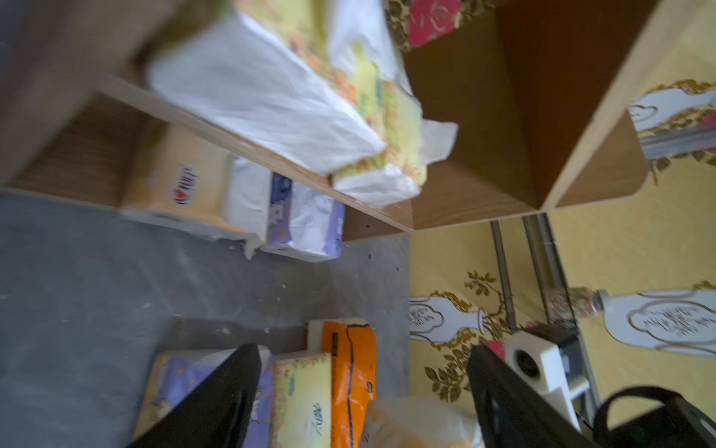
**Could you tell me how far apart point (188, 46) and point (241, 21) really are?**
19 mm

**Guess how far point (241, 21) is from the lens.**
62 mm

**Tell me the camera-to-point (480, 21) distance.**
339 mm

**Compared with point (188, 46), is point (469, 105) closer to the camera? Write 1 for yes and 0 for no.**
0

